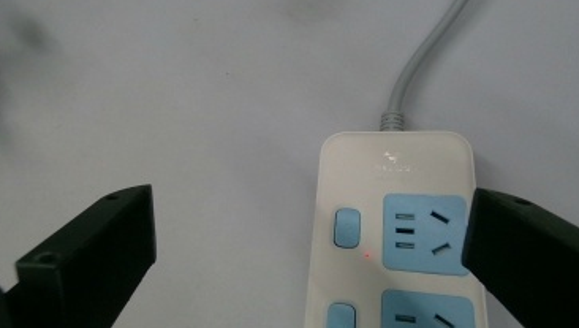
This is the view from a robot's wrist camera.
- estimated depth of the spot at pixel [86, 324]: 6.3cm
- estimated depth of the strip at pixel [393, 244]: 14.7cm
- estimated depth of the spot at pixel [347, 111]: 21.2cm
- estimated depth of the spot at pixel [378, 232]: 15.1cm
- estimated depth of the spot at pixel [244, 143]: 22.0cm
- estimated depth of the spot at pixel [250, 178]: 20.9cm
